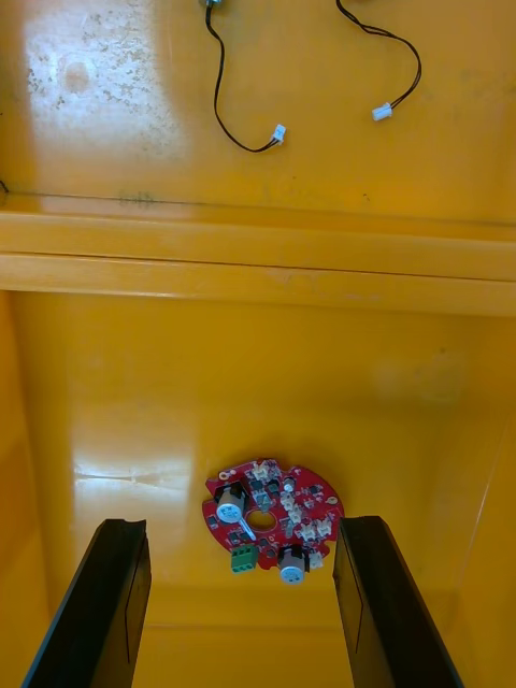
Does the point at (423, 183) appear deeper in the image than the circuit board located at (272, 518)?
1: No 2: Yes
1
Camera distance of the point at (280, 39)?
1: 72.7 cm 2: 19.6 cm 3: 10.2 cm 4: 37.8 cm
2
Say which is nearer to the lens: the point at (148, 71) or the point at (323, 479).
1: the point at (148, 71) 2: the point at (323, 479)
1
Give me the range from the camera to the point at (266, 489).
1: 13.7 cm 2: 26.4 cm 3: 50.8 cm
2
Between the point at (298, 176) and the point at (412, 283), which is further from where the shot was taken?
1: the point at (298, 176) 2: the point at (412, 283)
1
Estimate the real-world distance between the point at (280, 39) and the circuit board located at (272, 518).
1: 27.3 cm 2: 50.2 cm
1
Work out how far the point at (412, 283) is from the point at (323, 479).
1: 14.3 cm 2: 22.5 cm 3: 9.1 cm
1
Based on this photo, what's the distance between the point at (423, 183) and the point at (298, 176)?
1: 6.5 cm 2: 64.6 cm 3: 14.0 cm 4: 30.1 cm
1
